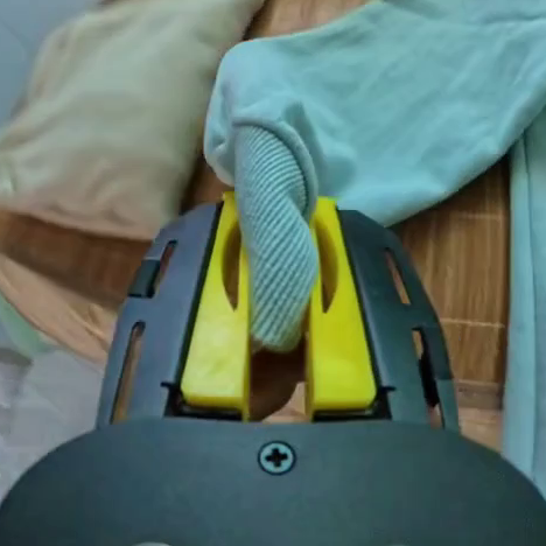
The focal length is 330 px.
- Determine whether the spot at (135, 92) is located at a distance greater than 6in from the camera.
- yes
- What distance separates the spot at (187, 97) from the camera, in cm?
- approx. 30.0cm
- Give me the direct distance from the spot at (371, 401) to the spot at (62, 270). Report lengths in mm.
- approx. 442mm
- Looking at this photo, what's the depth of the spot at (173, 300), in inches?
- approx. 3.3in
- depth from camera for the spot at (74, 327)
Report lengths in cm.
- approx. 37.2cm
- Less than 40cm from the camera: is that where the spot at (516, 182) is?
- yes
